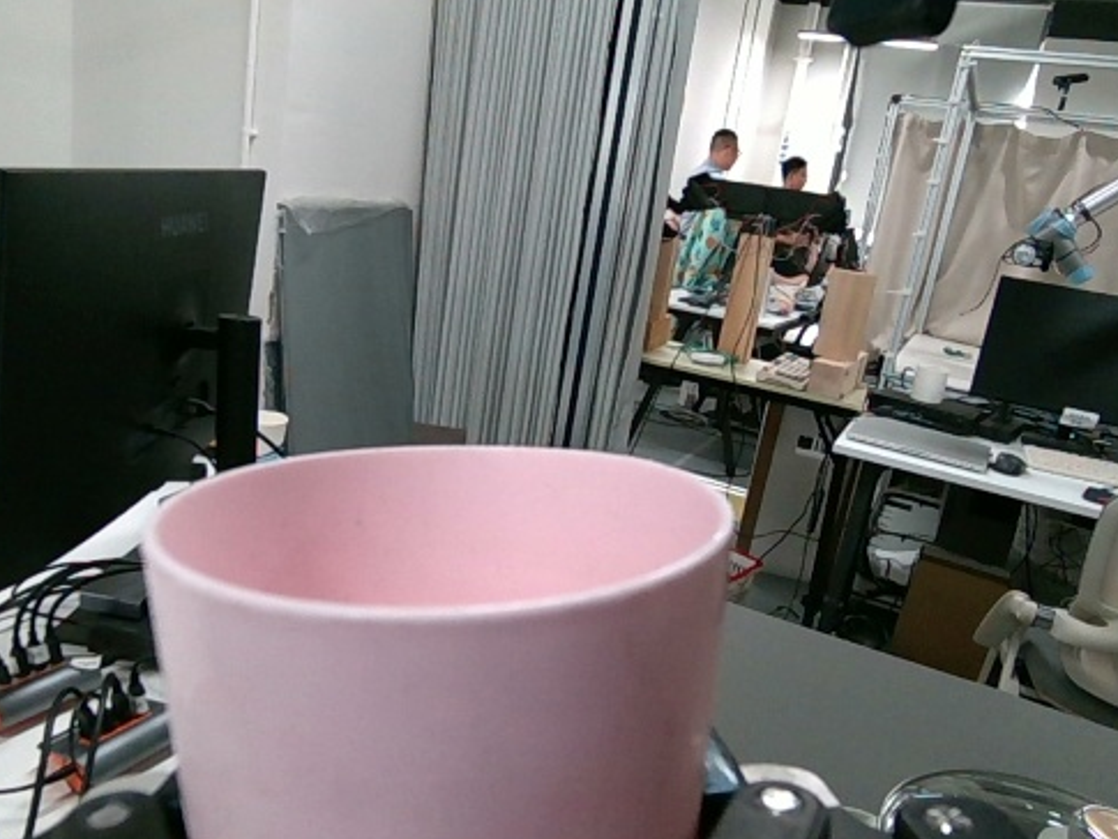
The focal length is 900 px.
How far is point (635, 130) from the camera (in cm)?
227.1
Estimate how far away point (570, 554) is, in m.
0.13
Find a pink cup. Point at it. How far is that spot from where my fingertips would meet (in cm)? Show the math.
Where the fingertips would meet: pixel (474, 750), depth ≈ 16.4 cm
Pink cup: pixel (439, 655), depth ≈ 7.9 cm
Forward = object depth − fingertip depth = 7.9 − 16.4 = -8.5 cm
Right of the fingertips ≈ 0.2 cm
Down from the fingertips ≈ -4.1 cm
Total distance = √(forward² + right² + down²) = √((-8.5)² + 0.2² + (-4.1)²) = 9.4 cm
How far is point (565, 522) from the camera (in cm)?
13.5
